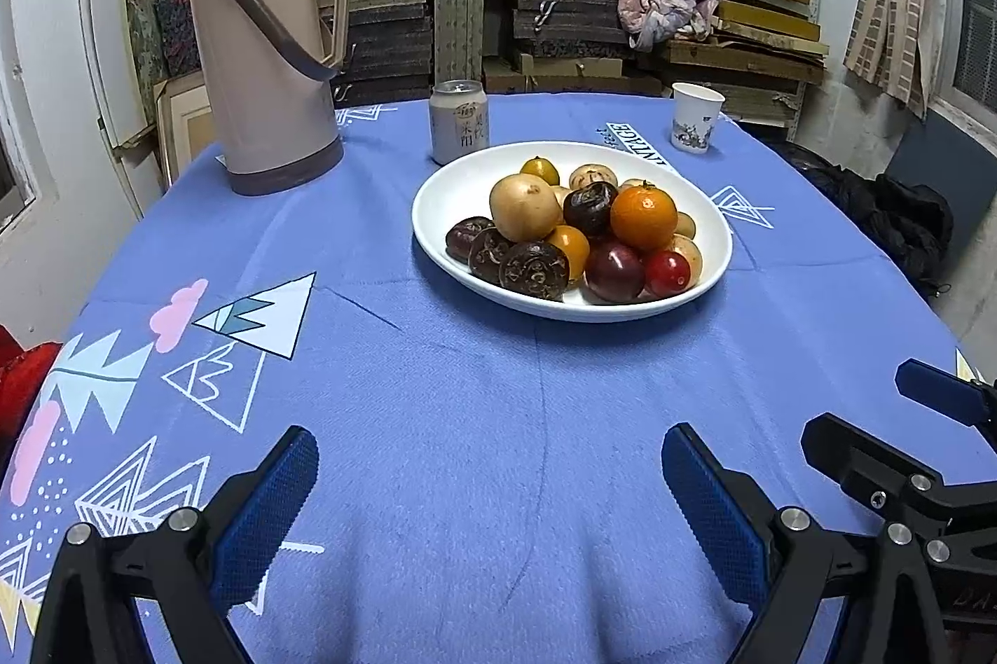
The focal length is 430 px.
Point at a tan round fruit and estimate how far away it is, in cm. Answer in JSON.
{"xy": [525, 207], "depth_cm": 25.6}
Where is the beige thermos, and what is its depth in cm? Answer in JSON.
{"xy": [265, 41], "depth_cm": 33.6}
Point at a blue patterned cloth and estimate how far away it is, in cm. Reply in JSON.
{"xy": [462, 391], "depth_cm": 24.5}
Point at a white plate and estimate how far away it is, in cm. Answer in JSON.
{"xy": [462, 181], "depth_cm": 38.5}
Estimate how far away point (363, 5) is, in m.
1.092
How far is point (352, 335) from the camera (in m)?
0.278
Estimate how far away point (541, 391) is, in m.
0.244
